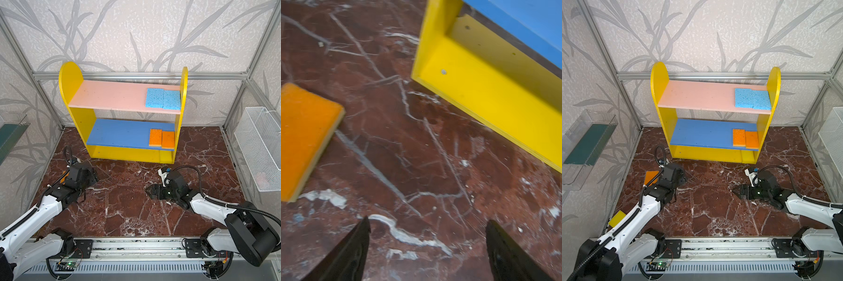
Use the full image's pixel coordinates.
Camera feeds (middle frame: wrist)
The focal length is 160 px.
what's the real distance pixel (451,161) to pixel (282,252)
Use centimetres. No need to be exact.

Roughly 22 centimetres in a straight line.

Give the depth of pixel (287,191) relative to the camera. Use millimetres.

I'd say 171 millimetres.

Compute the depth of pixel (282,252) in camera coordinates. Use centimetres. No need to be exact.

The depth is 17 centimetres.

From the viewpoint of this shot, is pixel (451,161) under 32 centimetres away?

yes

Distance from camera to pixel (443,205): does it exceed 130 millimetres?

yes

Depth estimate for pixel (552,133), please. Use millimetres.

That's 289 millimetres.

